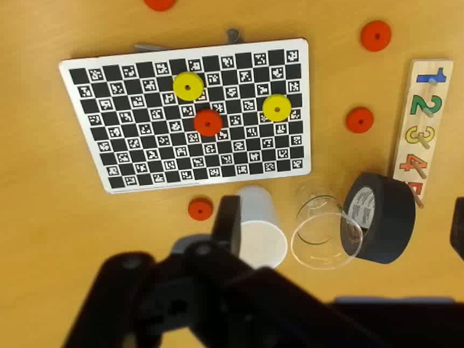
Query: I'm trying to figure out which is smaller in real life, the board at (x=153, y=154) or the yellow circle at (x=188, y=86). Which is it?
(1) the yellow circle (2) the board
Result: (1) the yellow circle
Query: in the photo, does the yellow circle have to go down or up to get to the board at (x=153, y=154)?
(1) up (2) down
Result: (2) down
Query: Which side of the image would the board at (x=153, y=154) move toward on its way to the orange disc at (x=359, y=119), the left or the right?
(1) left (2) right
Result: (2) right
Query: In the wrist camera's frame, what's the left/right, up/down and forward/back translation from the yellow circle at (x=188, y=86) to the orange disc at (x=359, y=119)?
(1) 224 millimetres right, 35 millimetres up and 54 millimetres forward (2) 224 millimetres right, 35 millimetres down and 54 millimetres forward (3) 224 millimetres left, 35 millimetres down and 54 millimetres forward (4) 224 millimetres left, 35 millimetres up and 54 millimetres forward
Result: (2) 224 millimetres right, 35 millimetres down and 54 millimetres forward
